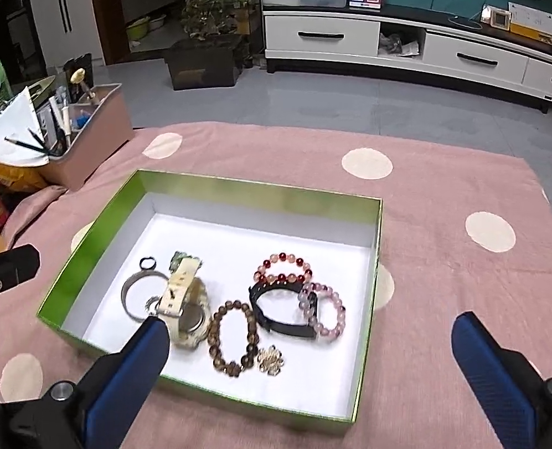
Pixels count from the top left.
How far do you reckon the surface at (x=218, y=87) is from the surface at (x=405, y=240)?
Roughly 1603 mm.
Quick one: the surface at (x=276, y=202) or the surface at (x=149, y=208), which is farther out from the camera?
The surface at (x=149, y=208).
Estimate the true distance between the surface at (x=276, y=202) and the surface at (x=230, y=238).
Roughly 74 mm.
